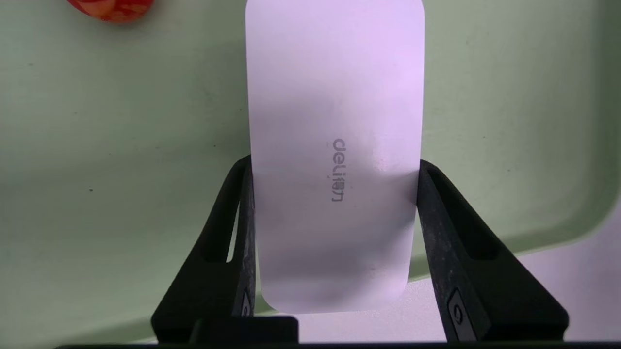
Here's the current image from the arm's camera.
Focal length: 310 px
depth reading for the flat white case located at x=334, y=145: 11.6 centimetres
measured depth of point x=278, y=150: 11.6 centimetres
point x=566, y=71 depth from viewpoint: 17.6 centimetres
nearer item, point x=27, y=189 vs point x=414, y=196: Point x=414, y=196
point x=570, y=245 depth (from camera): 20.2 centimetres
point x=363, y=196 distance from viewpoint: 12.2 centimetres
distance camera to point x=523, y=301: 7.2 centimetres
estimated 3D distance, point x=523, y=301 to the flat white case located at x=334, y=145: 7.3 centimetres
